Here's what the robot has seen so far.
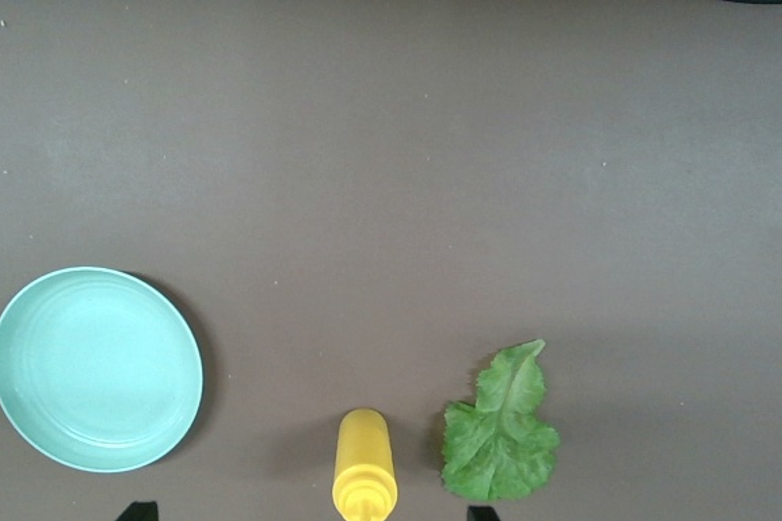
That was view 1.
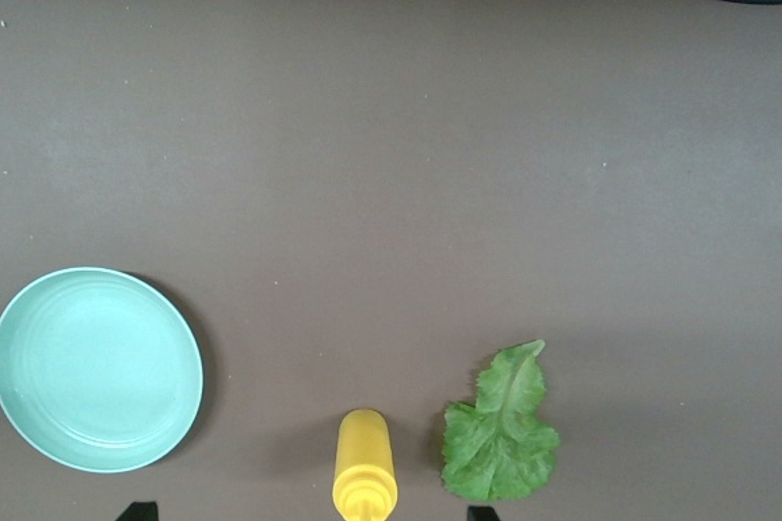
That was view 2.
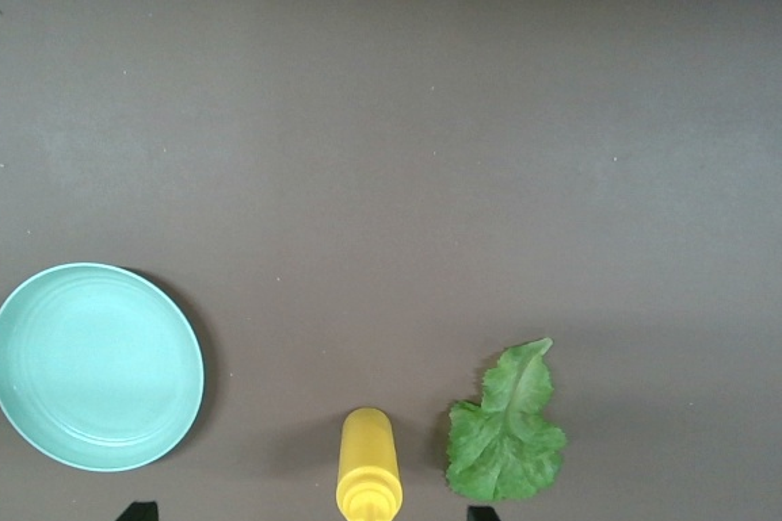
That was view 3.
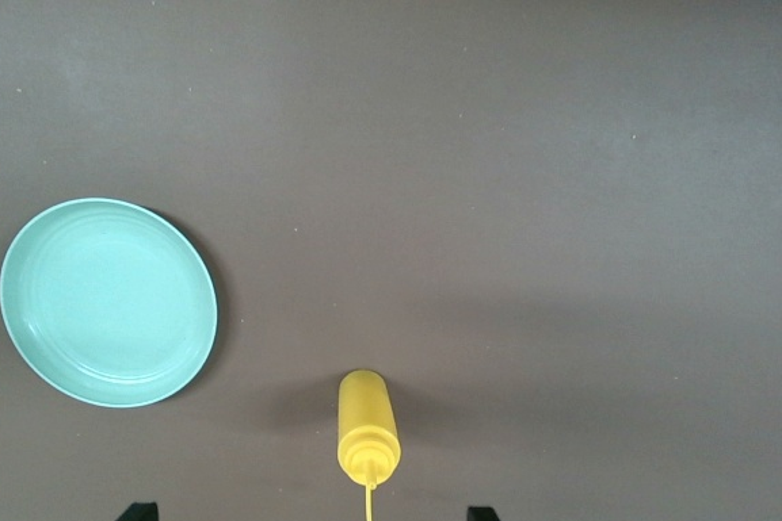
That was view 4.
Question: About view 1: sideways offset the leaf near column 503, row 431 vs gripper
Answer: right 159 millimetres

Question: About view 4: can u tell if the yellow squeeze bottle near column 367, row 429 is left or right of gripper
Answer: right

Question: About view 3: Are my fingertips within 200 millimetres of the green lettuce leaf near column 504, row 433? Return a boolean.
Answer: false

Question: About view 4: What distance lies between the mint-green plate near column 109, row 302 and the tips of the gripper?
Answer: 411 millimetres

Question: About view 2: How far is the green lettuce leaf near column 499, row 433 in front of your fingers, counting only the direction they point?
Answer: 331 millimetres

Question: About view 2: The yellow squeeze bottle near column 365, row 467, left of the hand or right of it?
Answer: right

